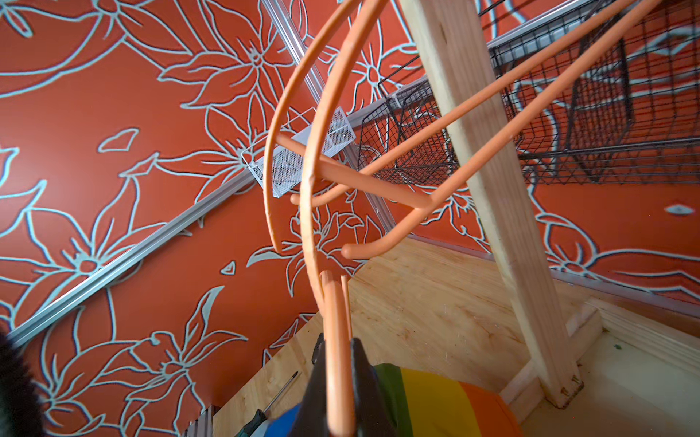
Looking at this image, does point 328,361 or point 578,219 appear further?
point 578,219

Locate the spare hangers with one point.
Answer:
[490, 93]

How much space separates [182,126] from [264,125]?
19.5 cm

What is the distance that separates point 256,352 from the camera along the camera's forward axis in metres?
0.73

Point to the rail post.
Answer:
[492, 196]

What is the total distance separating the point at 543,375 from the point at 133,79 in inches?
35.07

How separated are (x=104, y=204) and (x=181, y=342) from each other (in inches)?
14.22

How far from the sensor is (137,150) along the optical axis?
561mm

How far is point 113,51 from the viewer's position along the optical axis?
0.53 meters

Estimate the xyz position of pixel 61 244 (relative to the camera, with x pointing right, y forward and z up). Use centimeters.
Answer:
(-59.6, 51.7, -6.2)

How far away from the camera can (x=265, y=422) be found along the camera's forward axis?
48.9cm

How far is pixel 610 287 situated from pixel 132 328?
979 millimetres

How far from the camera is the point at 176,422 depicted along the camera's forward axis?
25.43 inches

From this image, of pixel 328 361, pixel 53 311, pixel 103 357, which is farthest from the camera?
pixel 103 357

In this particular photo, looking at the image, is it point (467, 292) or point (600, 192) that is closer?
point (600, 192)

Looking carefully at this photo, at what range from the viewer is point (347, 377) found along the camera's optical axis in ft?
0.21

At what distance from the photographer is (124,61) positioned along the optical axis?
1.764 feet

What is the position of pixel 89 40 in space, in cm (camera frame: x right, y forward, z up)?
(-52.9, 50.9, 33.7)

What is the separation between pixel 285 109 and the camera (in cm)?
14.9
